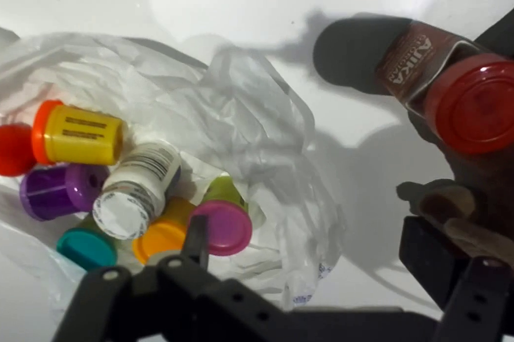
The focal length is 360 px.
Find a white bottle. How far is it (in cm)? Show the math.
Pixel: (129, 205)
Edge pixels: (110, 175), (165, 203)
Size in the image = √((165 - 110)² + (203 - 175)²) = 62 px
Real size ≈ 4.3 cm
Depth = focal length × real size / size in the image = 360 × 4.3 / 62 = 25.0 cm
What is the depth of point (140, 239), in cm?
29.8
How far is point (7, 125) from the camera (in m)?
0.291
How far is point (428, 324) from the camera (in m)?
0.091
